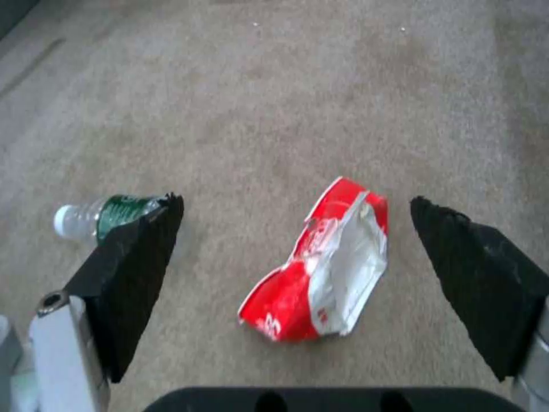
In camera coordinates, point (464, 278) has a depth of 9.2 centimeters.
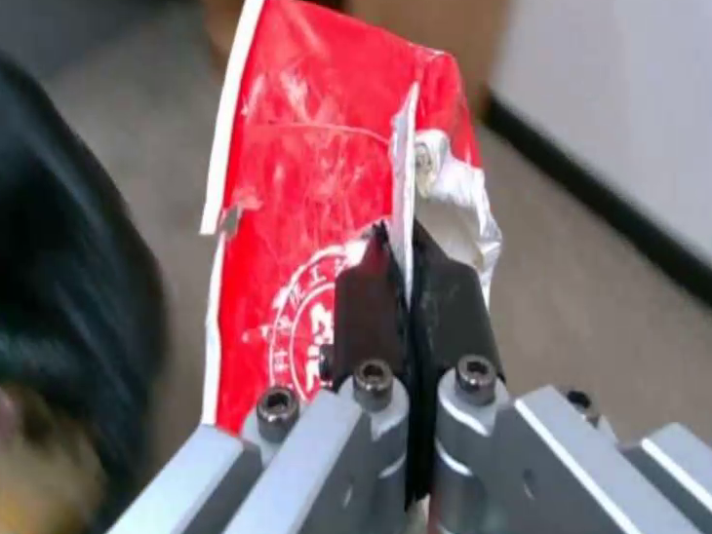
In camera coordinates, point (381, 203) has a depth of 15.9 centimeters.
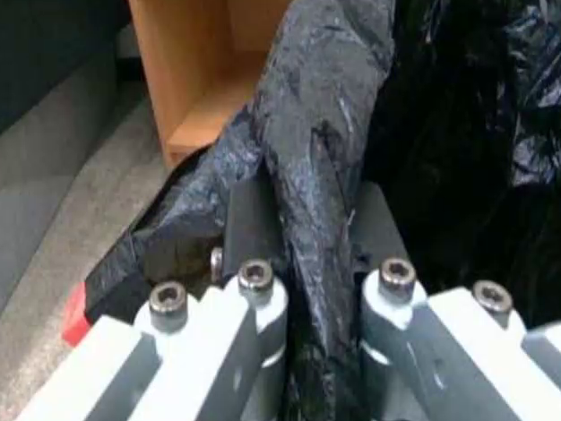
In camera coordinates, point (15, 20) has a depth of 53.3 centimeters.
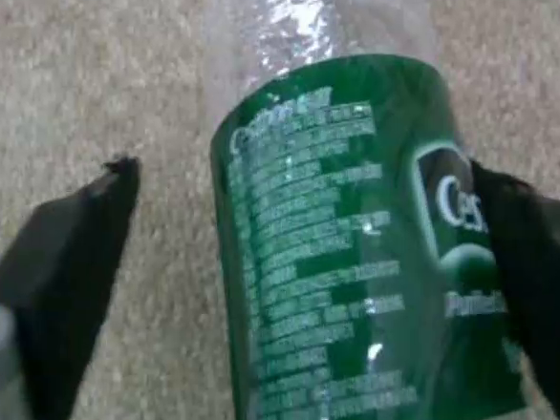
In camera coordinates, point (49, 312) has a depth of 8.3 centimeters.
